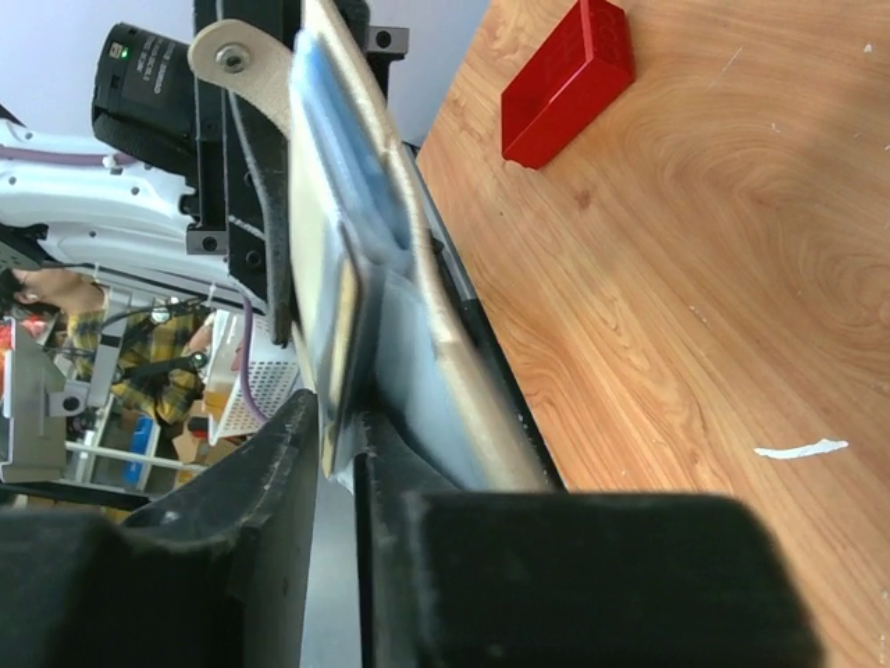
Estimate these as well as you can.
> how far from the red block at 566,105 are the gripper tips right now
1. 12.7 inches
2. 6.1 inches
1.
